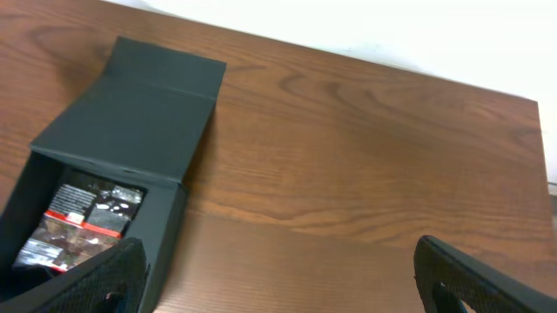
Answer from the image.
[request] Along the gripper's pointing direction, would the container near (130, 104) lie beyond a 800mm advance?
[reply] Nope.
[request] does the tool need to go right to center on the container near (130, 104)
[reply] Nope.
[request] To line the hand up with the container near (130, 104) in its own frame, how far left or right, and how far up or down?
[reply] Left: 237mm, then down: 44mm.
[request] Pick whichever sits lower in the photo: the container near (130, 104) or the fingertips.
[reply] The fingertips.
